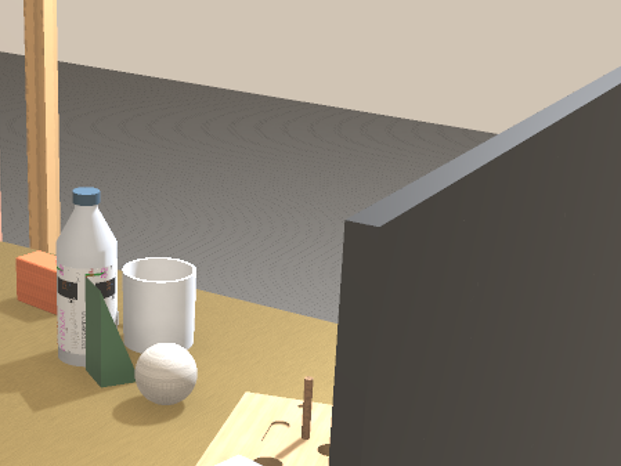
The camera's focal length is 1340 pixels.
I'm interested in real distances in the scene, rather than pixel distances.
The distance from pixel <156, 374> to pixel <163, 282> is 16.0 cm.
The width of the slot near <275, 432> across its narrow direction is 2.0 cm.
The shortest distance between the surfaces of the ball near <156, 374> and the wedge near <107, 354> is 2.8 cm.
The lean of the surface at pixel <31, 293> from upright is 0°.
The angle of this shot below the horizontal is 18°.
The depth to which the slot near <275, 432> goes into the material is 0.3 cm.
